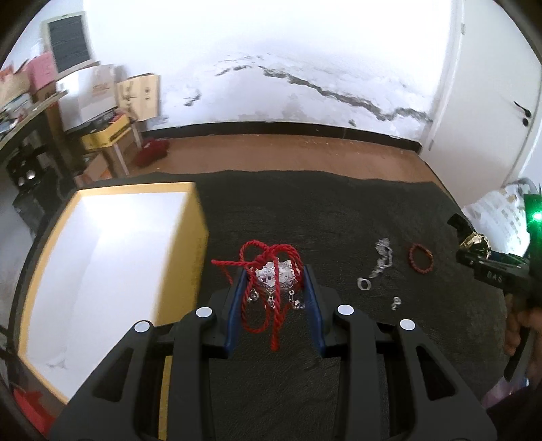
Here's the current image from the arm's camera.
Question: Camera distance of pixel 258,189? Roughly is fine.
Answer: 42 centimetres

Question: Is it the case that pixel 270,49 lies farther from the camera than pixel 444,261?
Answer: yes

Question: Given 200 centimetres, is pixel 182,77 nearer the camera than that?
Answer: yes

